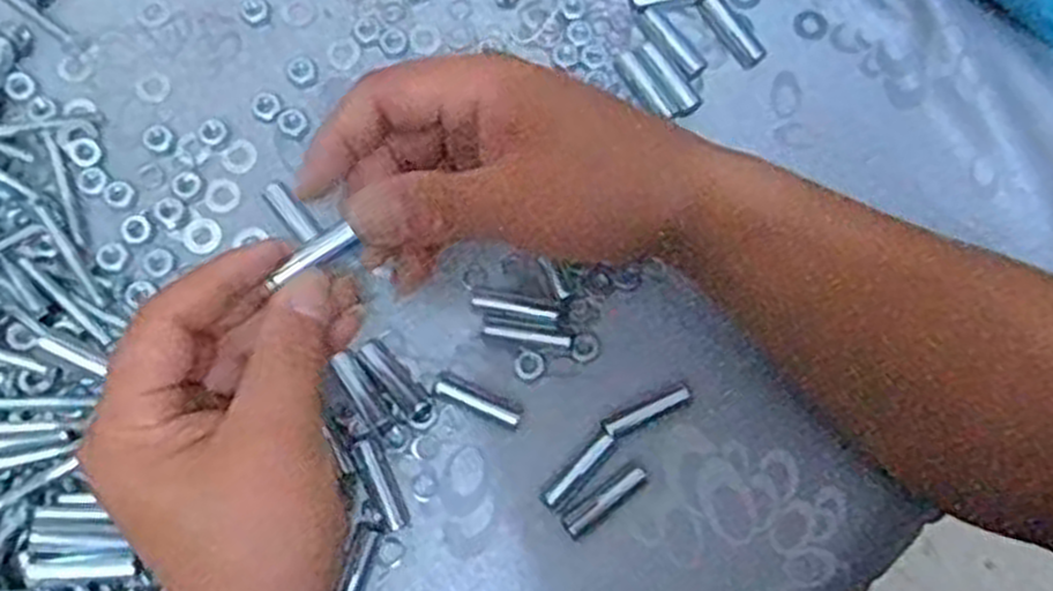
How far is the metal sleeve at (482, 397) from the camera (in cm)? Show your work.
Endpoints: (435, 380), (520, 421)
Real size ≈ 4.0 cm
Apparent size = √((520 - 435)² + (421 - 380)²) = 94 px
Focal length ≈ 920 px
Distance from the camera = focal length × real size / apparent size = 920 × 4.0 / 94 = 39.1 cm
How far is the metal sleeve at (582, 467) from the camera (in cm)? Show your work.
Endpoints: (544, 504), (615, 438)
Real size ≈ 4.0 cm
Apparent size = √((615 - 544)² + (504 - 438)²) = 97 px
Distance from the camera = focal length × real size / apparent size = 920 × 4.0 / 97 = 37.9 cm
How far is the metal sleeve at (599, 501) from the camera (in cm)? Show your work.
Endpoints: (566, 531), (641, 468)
Real size ≈ 4.1 cm
Apparent size = √((641 - 566)² + (531 - 468)²) = 98 px
Distance from the camera = focal length × real size / apparent size = 920 × 4.1 / 98 = 38.5 cm
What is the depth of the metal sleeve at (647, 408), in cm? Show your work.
Endpoints: (605, 432), (690, 391)
Real size ≈ 4.0 cm
Apparent size = √((690 - 605)² + (432 - 391)²) = 94 px
Distance from the camera = focal length × real size / apparent size = 920 × 4.0 / 94 = 39.1 cm
